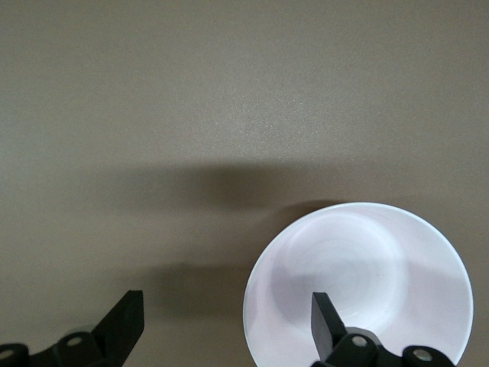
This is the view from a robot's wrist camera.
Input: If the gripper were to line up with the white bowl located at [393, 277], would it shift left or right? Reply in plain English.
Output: To line up with the white bowl located at [393, 277], the gripper must shift right.
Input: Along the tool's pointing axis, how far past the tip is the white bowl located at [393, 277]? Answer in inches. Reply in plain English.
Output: Along the tool axis, the white bowl located at [393, 277] sits beyond the tool tip by 1.3 in.
